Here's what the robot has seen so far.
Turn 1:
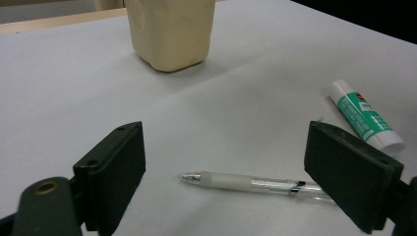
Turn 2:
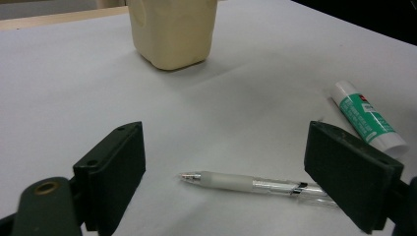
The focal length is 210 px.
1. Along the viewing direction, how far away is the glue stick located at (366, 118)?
about 210 millimeters
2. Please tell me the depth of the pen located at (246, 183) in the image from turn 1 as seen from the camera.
about 161 millimeters
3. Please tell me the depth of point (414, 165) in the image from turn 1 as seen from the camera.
about 202 millimeters
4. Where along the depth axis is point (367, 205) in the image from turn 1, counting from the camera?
about 69 millimeters
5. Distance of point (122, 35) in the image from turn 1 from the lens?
about 330 millimeters
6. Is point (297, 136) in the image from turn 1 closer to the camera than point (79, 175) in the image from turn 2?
no
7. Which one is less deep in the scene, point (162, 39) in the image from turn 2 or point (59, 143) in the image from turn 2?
point (59, 143) in the image from turn 2
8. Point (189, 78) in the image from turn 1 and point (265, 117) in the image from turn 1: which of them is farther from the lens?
point (189, 78) in the image from turn 1
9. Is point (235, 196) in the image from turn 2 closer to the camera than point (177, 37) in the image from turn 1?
yes
